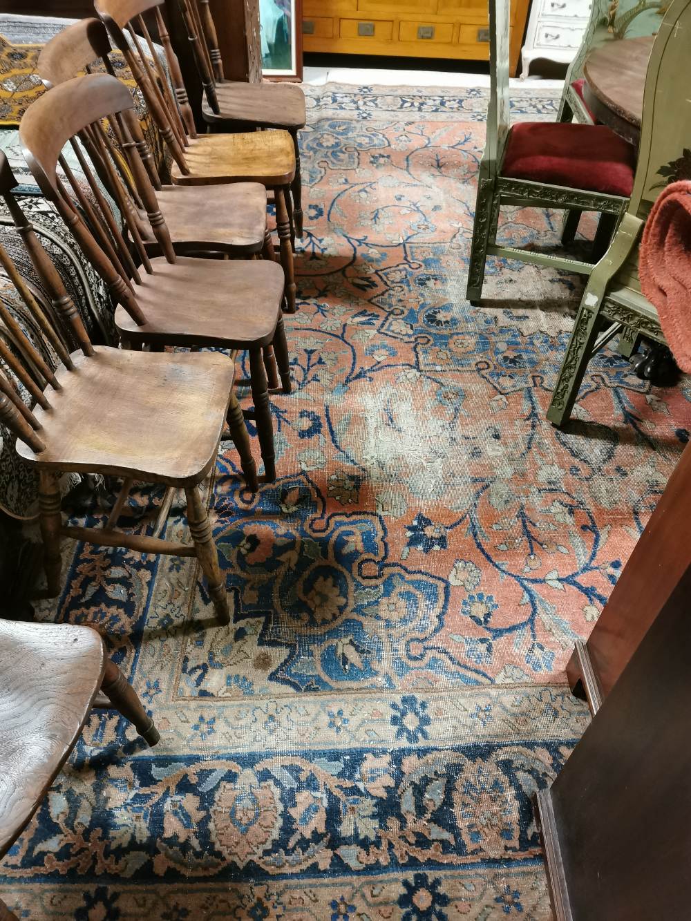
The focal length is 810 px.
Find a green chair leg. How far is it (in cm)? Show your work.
Pixel: (575, 361)
Edge pixels: (557, 426), (594, 295)
Size in pixels = sqrt((594 - 557)^2 + (426 - 295)^2) = 136 px
Actual size: about 35.0 cm
Depth = focal length * actual size / size in pixels = 810 * 35.0 / 136 = 208.5 cm
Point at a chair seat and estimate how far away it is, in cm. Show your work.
Pixel: (137, 415)
Edge pixels: (16, 441), (229, 399)
Size in pixels = sqrt((229 - 16)^2 + (441 - 399)^2) = 217 px
Actual size: about 41.5 cm
Depth = focal length * actual size / size in pixels = 810 * 41.5 / 217 = 154.9 cm
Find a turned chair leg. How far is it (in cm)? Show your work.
Pixel: (207, 552)
Edge pixels: (189, 487), (226, 622)
Size in pixels = sqrt((226 - 189)^2 + (622 - 487)^2) = 140 px
Actual size: about 28.1 cm
Depth = focal length * actual size / size in pixels = 810 * 28.1 / 140 = 162.6 cm
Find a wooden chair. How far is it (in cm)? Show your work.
Pixel: (171, 276)
Edge pixels: (38, 99), (273, 475)
Size in pixels = sqrt((273 - 38)^2 + (475 - 99)^2) = 443 px
Actual size: about 94.9 cm
Depth = focal length * actual size / size in pixels = 810 * 94.9 / 443 = 173.5 cm
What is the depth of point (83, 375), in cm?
164.5
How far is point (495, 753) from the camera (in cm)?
160.9
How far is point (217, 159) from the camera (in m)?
2.199
